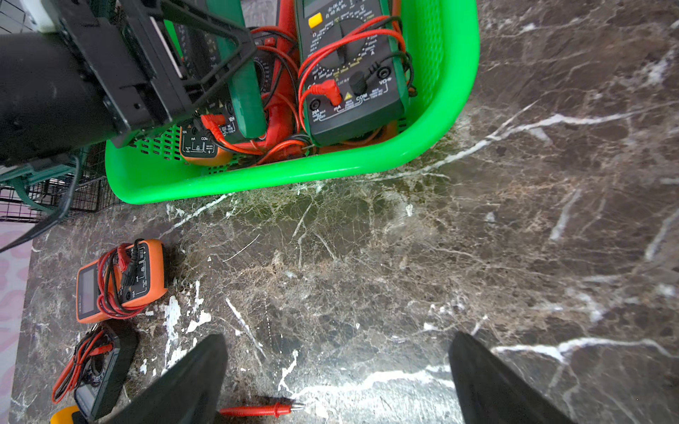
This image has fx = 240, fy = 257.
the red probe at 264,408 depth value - 0.25 meters
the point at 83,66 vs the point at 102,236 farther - the point at 102,236
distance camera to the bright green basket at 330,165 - 0.16 meters
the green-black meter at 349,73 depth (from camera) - 0.18 meters
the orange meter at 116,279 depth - 0.33 meters
